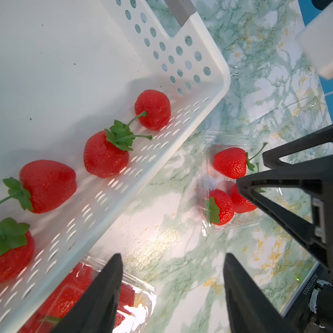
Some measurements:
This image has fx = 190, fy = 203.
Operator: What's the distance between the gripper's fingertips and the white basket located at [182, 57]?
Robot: About 167 mm
